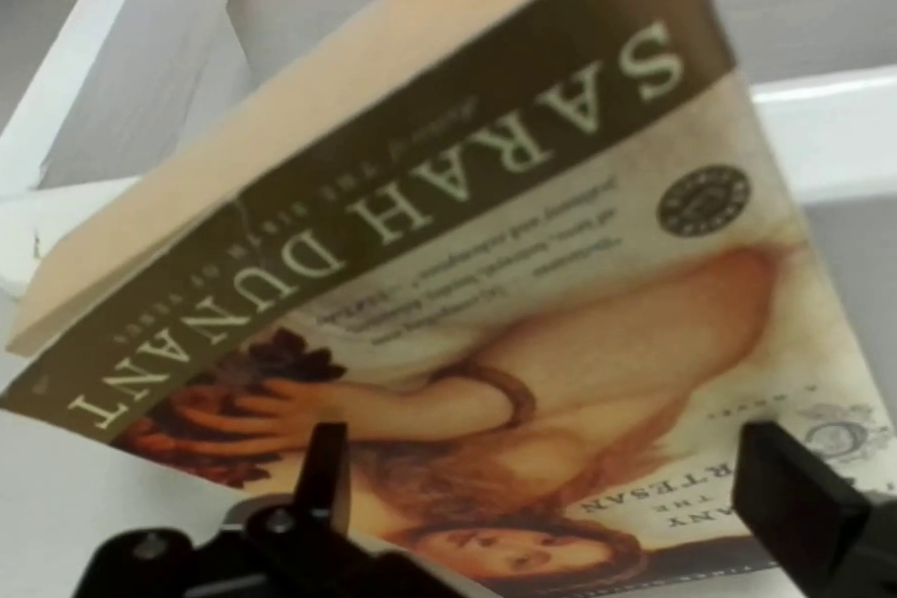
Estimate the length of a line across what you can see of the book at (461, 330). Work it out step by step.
Real size: about 13.4 cm
Edges: (157, 461), (786, 191)
Apparent size = sqrt((786 - 157)^2 + (461 - 191)^2) = 685 px
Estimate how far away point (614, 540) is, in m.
0.206
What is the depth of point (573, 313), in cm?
12.7
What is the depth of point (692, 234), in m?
0.112
